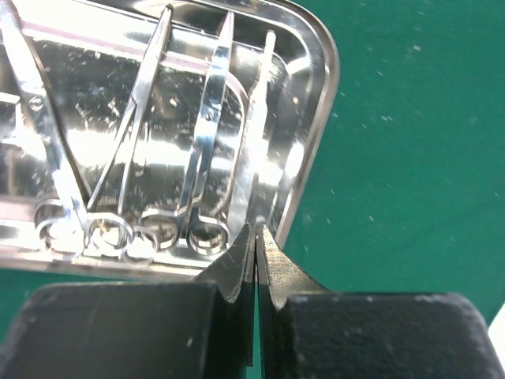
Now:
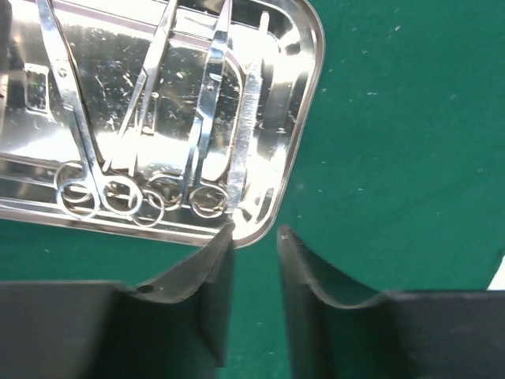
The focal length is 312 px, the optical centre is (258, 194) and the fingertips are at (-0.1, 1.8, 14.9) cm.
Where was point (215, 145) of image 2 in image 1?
[215, 177]
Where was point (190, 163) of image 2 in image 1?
[186, 197]
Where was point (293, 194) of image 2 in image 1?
[300, 226]
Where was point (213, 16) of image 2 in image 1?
[211, 36]
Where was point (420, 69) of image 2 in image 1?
[439, 91]
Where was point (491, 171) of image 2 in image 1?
out of view
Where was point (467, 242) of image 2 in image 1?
[480, 268]
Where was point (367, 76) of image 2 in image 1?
[382, 99]
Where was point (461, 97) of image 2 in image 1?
[483, 120]
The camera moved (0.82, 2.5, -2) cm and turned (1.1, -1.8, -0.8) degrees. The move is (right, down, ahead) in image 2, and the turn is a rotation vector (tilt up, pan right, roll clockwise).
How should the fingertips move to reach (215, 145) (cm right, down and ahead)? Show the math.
Same point in image 1: (215, 177)
Lens distortion: small
With the camera's turn undone = (215, 177) rotated by (-1.1, 1.8, 0.8) degrees = (225, 183)
Shift in y = 183 − 145 = 38 px
Pixels from centre = 183 − 194 = -11 px
Depth = (focal length × move down − pixels from centre × move ahead) / shift = (312 × 2.5 − (-11) × (-2)) / 38 = (780 − 22) / 38 = 758 / 38 = 19.9 cm
Right of the camera = (x − centre x) × depth / focal length = (215 − 258) × 19.9 / 312 = -2.7 cm
Down from the camera = (y − centre y) × depth / focal length = (145 − 194) × 19.9 / 312 = -3.1 cm
Offset = (right, down, depth) − fingertips = (-2.7, -3.1, 19.9) − (-0.1, 1.8, 14.9) = (-2.6, -4.9, 5.0) cm
Would closing now pinch that exact spot? no
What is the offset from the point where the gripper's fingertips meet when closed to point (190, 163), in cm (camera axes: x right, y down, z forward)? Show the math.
Same point in image 1: (186, 197)
Lens distortion: small
With the camera's turn undone = (186, 197) rotated by (-1.1, 1.8, 0.8) degrees = (196, 202)
Shift in y = 202 − 163 = 39 px
Pixels from centre = 202 − 194 = 8 px
Depth = (focal length × move down − pixels from centre × move ahead) / shift = (312 × 2.5 − 8 × (-2)) / 39 = (780 − (-16)) / 39 = 796 / 39 = 20.4 cm
Right of the camera = (x − centre x) × depth / focal length = (190 − 258) × 20.4 / 312 = -4.4 cm
Down from the camera = (y − centre y) × depth / focal length = (163 − 194) × 20.4 / 312 = -2.0 cm
Offset = (right, down, depth) − fingertips = (-4.4, -2.0, 20.4) − (-0.1, 1.8, 14.9) = (-4.3, -3.8, 5.5) cm
Would closing now pinch that exact spot? no
